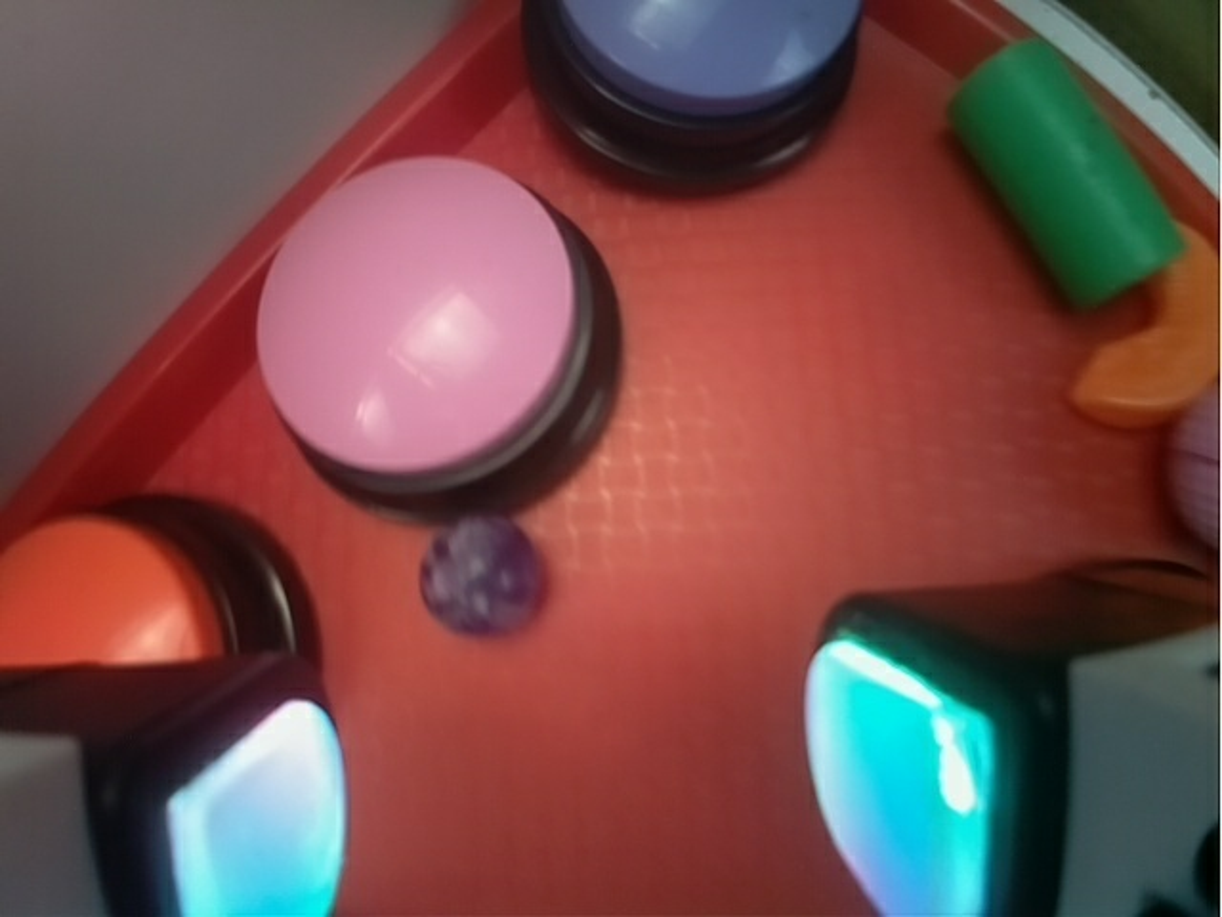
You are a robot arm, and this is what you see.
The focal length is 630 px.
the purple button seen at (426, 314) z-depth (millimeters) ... 128
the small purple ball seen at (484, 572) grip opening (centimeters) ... 2.6
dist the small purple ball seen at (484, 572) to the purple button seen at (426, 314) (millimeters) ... 54
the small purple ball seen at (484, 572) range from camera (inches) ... 5.1
